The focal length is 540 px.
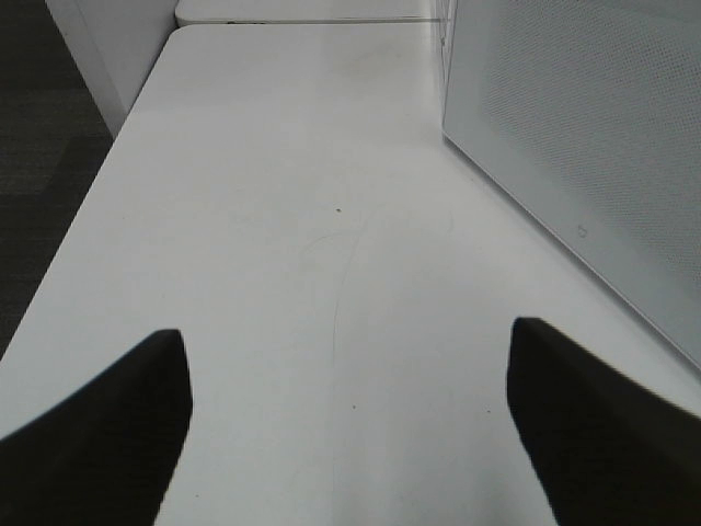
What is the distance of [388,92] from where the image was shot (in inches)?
23.66

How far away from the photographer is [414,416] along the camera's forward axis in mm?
365

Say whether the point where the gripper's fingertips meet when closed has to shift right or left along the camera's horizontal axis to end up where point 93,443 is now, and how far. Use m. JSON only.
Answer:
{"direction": "left", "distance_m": 0.037}

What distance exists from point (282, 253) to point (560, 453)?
377 mm

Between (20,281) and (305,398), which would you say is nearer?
(305,398)

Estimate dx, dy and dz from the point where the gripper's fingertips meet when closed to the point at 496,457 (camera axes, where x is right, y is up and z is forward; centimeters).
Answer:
(9.4, -10.7, 22.5)

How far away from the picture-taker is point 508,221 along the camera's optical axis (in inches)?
18.59

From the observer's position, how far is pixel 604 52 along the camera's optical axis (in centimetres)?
33.5

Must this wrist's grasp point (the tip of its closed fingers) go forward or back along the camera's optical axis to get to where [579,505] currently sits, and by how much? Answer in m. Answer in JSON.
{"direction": "back", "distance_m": 0.029}

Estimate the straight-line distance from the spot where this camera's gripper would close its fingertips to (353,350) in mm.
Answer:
284

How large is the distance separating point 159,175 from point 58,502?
1.626 ft

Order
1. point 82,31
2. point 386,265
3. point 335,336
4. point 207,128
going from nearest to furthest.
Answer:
point 335,336, point 386,265, point 82,31, point 207,128

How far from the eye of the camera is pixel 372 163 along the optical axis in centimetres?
52.9

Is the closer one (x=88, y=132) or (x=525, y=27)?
(x=525, y=27)

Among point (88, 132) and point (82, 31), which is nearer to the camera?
point (82, 31)

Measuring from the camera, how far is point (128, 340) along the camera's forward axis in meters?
0.41

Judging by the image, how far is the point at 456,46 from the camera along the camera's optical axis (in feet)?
1.54

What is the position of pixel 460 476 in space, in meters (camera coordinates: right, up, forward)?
(0.070, -0.148, 0.340)

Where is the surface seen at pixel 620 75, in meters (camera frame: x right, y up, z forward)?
(0.165, 0.099, 0.331)

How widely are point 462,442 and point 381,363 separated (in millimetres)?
76

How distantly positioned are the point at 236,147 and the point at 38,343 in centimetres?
25.3

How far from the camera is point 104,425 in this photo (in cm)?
8.4

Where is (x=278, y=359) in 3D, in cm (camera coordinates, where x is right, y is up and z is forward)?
(-5.1, -8.9, 39.8)

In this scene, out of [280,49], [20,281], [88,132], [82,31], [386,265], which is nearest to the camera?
[386,265]

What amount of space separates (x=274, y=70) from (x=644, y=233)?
17.37 inches

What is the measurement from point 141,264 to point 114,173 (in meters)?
0.13

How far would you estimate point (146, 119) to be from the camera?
1.937 feet
